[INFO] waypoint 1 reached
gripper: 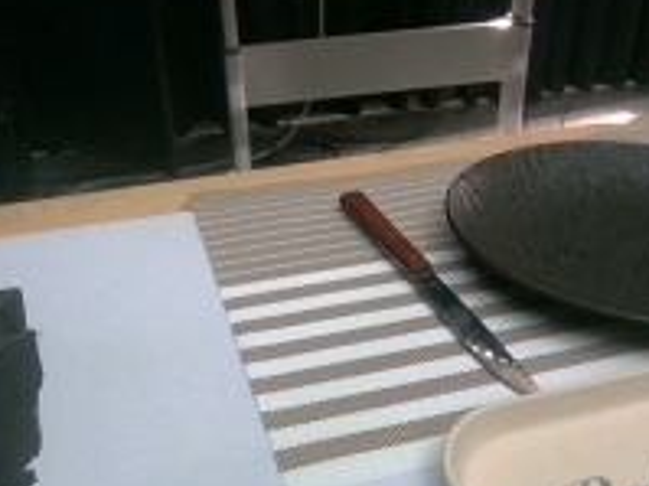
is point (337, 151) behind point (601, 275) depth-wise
yes
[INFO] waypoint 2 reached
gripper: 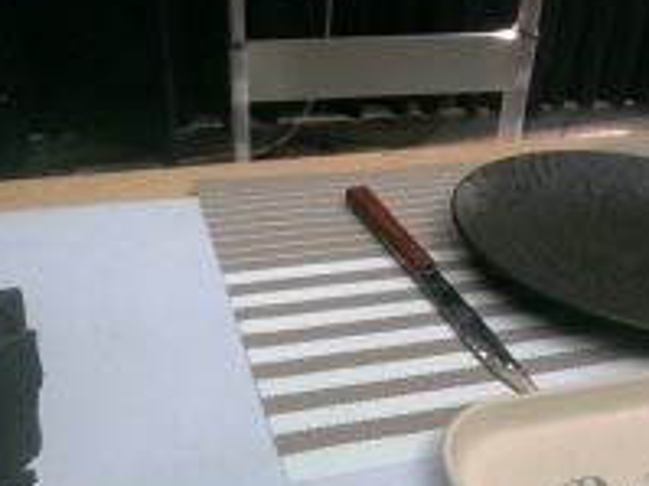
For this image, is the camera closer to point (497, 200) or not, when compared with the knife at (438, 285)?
no
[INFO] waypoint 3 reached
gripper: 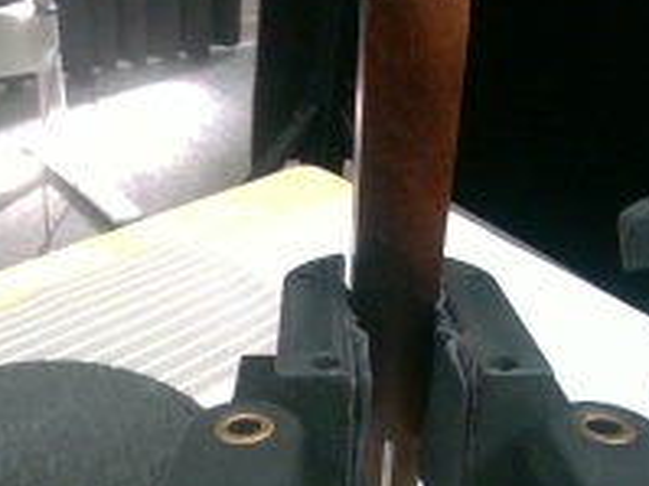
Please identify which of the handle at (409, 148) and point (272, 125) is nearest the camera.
handle at (409, 148)
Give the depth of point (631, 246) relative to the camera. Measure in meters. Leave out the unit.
0.246
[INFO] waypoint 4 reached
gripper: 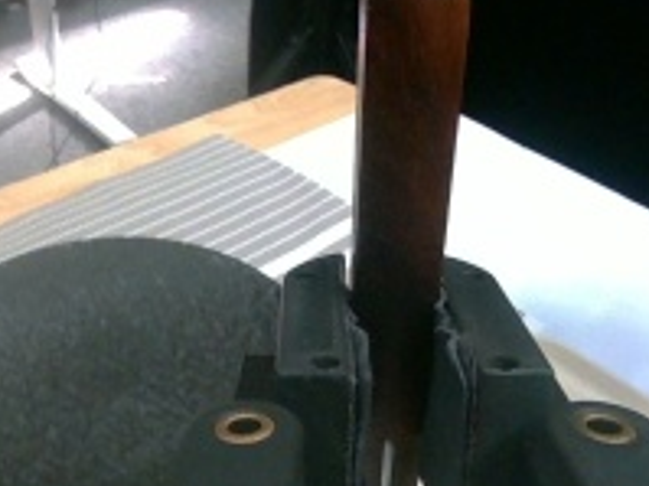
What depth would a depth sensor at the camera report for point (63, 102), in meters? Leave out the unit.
1.791
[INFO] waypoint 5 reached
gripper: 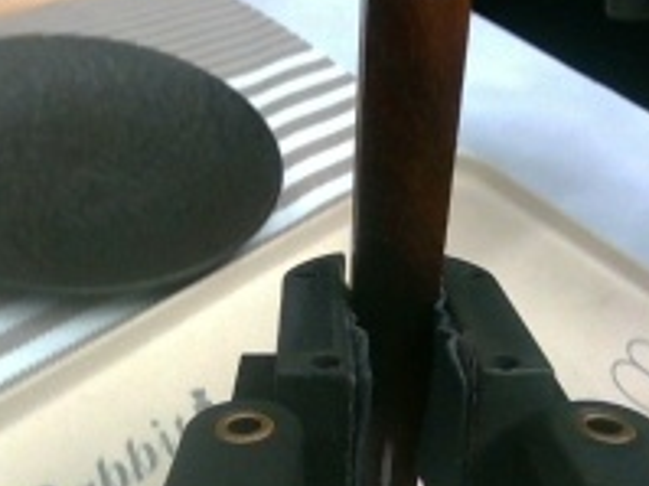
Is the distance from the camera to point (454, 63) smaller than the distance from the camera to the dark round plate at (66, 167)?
yes
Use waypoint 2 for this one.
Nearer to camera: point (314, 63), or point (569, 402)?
point (569, 402)
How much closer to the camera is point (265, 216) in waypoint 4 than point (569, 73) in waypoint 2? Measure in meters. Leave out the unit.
2.002
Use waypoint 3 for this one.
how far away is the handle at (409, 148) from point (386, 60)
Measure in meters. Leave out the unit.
0.010
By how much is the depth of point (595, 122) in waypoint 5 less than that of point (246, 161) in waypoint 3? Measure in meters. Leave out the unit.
1.475
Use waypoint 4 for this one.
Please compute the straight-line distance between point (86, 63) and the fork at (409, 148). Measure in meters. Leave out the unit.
2.123
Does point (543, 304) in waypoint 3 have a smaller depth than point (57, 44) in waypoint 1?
yes
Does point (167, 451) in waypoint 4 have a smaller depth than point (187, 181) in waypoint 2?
yes
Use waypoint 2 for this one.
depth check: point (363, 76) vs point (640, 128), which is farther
point (640, 128)
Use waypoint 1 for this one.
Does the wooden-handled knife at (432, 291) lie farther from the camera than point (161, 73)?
no
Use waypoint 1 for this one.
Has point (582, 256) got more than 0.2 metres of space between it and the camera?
yes
